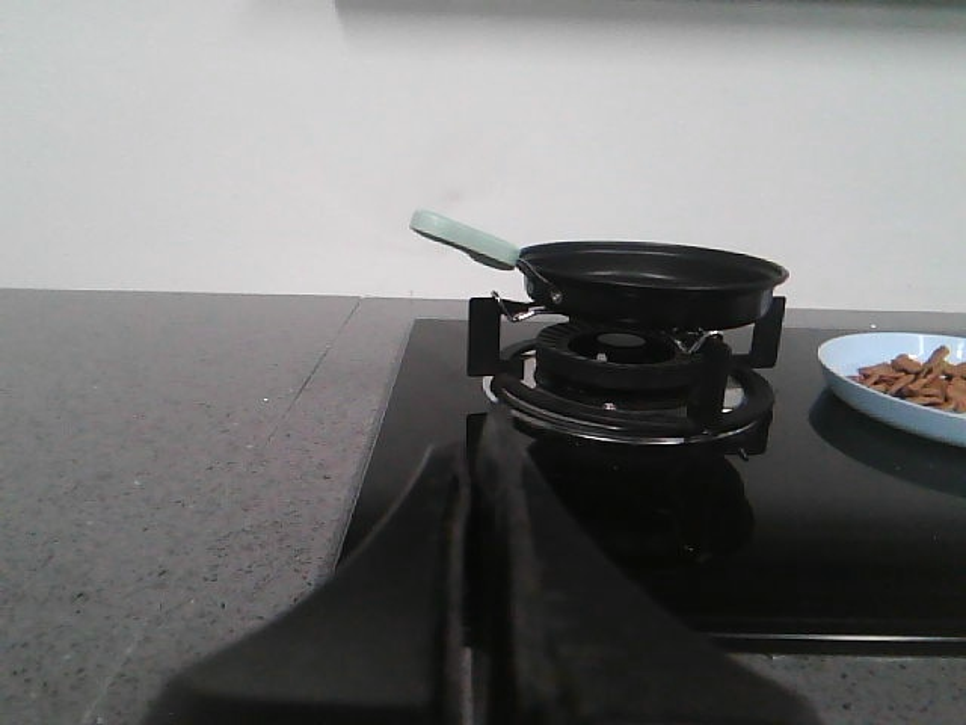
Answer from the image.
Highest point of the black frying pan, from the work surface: 116 mm.
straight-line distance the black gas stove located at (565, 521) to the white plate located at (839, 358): 479 mm.
